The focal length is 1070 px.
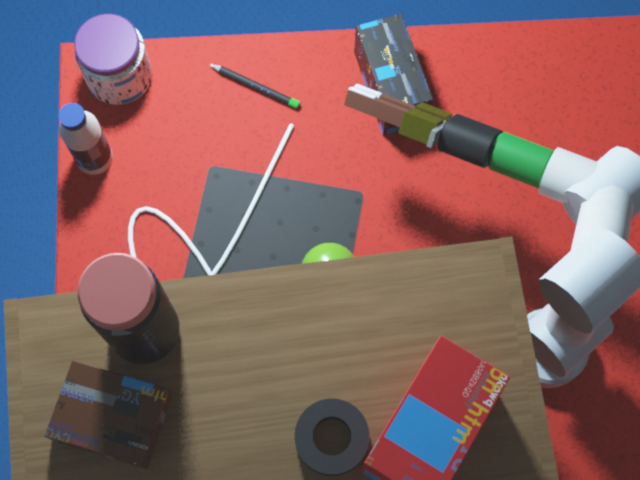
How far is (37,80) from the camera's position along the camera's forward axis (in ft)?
7.807

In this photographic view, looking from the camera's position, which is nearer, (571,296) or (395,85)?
(571,296)

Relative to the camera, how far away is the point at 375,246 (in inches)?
52.73

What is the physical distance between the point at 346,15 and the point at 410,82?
114.7 cm

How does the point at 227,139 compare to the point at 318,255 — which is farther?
the point at 227,139

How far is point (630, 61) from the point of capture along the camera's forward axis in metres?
1.415

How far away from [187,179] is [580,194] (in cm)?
50.8

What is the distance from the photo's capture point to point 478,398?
0.843 m

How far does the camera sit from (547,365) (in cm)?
119.9

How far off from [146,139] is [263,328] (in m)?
0.526

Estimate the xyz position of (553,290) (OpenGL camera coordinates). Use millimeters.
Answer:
(223, -48, -1024)

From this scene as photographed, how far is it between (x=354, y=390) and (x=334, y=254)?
372 millimetres

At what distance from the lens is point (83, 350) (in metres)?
0.926

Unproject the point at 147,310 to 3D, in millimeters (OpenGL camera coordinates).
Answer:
(-128, -52, -796)

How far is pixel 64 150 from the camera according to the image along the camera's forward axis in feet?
4.520

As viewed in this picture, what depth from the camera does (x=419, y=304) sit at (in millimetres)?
938

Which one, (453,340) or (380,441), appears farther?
(453,340)
